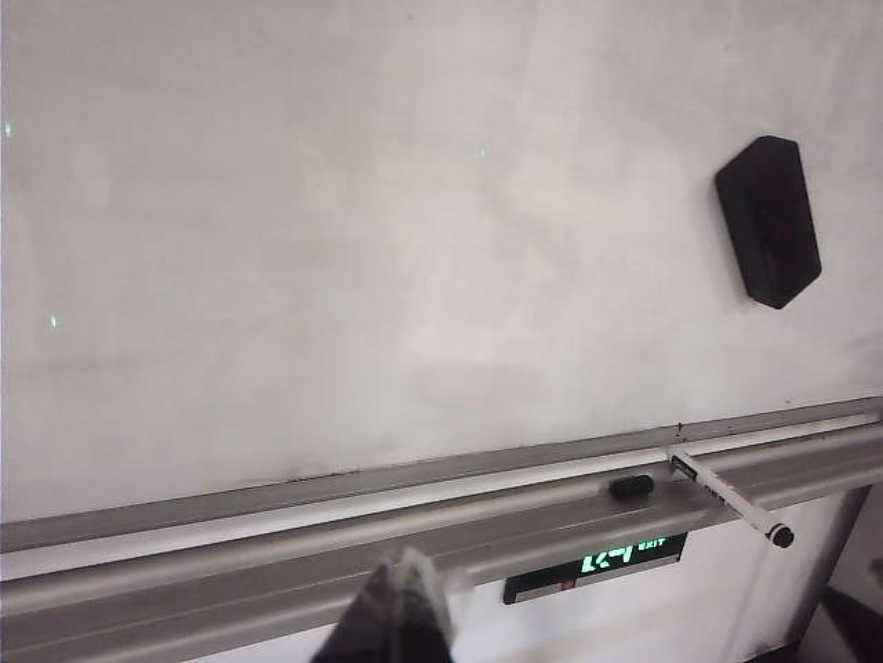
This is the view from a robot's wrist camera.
the whiteboard at (x=320, y=238) side relative to gripper (left/right): Left
